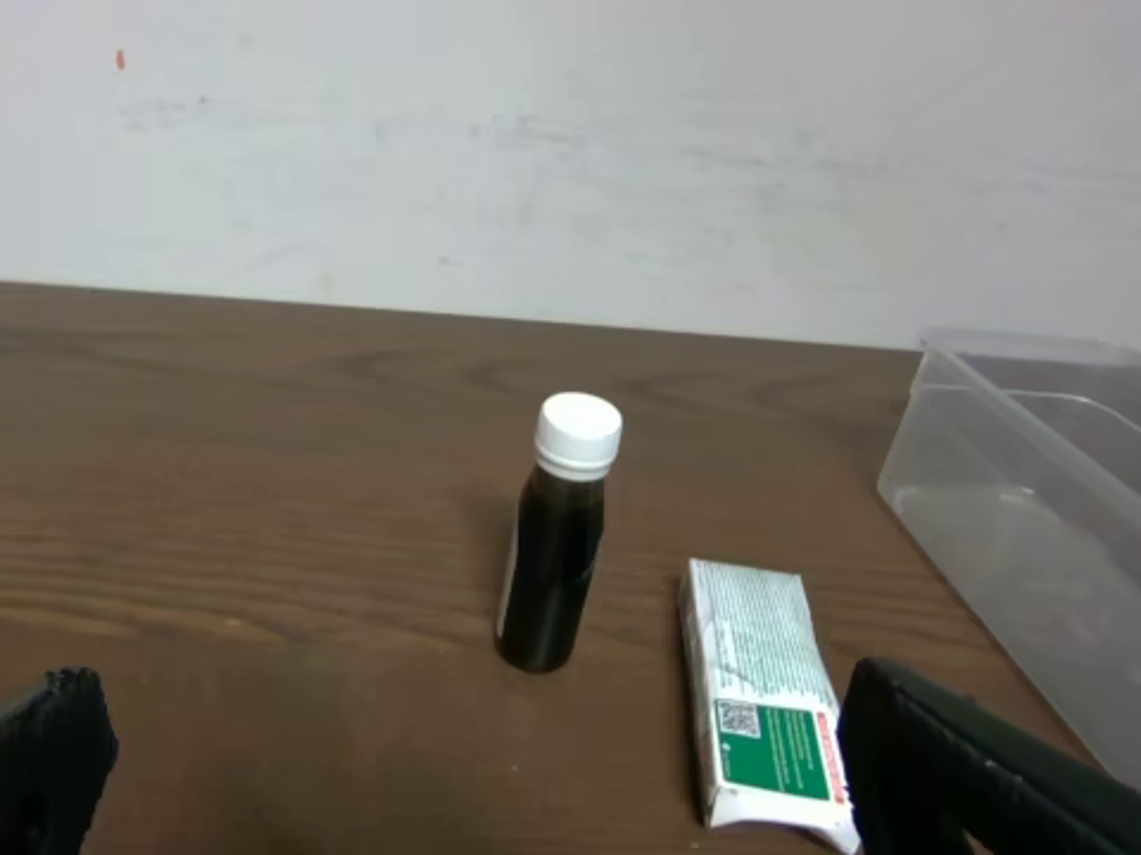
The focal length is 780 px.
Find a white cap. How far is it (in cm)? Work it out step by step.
Location: (581, 416)
Edge pixels: (569, 477), (585, 396)
Size in the image = √((585 − 569)² + (477 − 396)²) = 83 px
Real size ≈ 3.0 cm
Depth = focal length × real size / size in the image = 780 × 3.0 / 83 = 28.2 cm
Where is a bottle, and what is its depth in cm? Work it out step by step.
Location: (559, 518)
Edge pixels: (517, 524), (598, 541)
Size in the image = √((598 − 517)² + (541 − 524)²) = 83 px
Real size ≈ 3.1 cm
Depth = focal length × real size / size in the image = 780 × 3.1 / 83 = 29.1 cm
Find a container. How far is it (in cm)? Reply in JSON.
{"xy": [1047, 478], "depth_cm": 32.8}
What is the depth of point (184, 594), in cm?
33.3
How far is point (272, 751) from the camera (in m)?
0.27
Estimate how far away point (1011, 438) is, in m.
0.35
